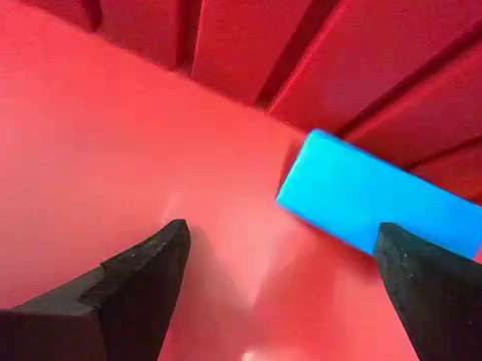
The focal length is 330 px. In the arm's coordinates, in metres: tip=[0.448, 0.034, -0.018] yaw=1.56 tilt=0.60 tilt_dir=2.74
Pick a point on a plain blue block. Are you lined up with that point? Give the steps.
Plain blue block: at (344, 191)
Going straight down, the gripper lands at: (269, 241)
Error right in the image ~ 0.020 m
Error up in the image ~ 0.016 m
Image right, in the arm's axes = (cos(yaw), sin(yaw)) = (cos(1.56), sin(1.56)) = (0.011, 1.000)
Image up, in the arm's axes = (-sin(yaw), cos(yaw)) = (-1.000, 0.011)
Move = error right * image right + error up * image up = 0.020 * (0.011, 1.000) + 0.016 * (-1.000, 0.011) = (-0.016, 0.020) m
Goal = tip + move = (0.448, 0.034) + (-0.016, 0.020) = (0.432, 0.054) m
Length of the move = sqrt((-0.016)**2 + 0.020**2) = 0.026 m
Lined up (within 0.02 m)? 0.026 >= 0.02, so no
